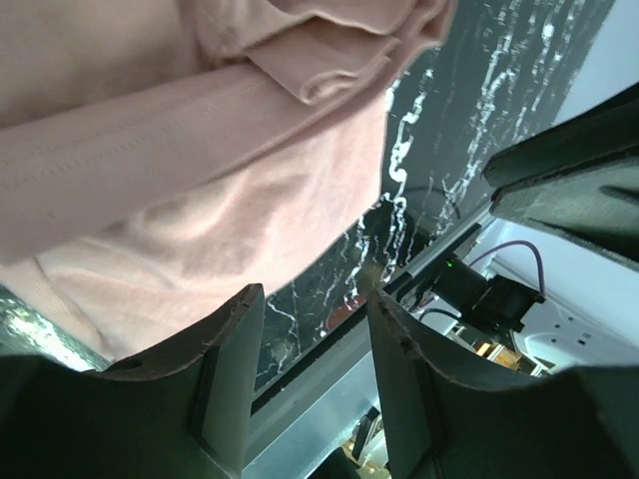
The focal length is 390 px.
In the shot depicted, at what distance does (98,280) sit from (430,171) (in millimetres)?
305

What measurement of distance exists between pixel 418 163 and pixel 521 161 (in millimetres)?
191

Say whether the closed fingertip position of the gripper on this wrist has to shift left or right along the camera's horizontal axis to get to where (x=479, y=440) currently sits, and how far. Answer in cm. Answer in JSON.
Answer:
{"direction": "right", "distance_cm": 2.5}

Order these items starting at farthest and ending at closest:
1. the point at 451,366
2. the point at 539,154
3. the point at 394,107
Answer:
the point at 394,107
the point at 539,154
the point at 451,366

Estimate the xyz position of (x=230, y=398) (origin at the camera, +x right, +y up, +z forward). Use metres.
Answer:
(-0.022, -0.038, 0.094)

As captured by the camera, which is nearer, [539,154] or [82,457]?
[82,457]

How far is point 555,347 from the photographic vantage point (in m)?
0.44

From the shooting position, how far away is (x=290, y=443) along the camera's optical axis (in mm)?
585

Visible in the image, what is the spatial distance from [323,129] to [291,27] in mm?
34

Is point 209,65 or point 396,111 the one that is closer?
point 209,65

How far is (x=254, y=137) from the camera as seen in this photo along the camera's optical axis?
0.13 m

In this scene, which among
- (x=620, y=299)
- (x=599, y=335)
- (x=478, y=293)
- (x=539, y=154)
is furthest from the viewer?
(x=620, y=299)

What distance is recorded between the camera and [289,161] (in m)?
0.18

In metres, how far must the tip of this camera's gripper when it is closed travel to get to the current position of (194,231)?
0.06

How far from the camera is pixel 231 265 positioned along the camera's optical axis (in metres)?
0.19

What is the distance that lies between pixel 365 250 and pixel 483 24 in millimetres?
208

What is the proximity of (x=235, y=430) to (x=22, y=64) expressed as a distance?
4.47 inches

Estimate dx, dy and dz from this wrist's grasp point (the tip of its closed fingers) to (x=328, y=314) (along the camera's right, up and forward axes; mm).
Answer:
(10, -55, 253)

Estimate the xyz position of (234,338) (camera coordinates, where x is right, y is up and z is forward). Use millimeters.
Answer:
(-21, -24, 96)

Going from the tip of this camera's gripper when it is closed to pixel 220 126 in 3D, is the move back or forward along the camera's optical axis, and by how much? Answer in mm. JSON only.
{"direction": "back", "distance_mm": 25}

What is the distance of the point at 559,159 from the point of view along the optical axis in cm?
15.2

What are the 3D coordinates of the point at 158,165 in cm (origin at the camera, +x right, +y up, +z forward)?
(-4.9, 2.3, 11.6)

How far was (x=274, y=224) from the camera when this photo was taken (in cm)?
19.3

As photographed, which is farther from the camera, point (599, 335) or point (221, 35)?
point (599, 335)

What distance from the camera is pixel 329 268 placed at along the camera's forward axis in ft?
1.13

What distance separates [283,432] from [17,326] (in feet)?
1.40

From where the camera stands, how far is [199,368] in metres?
0.07
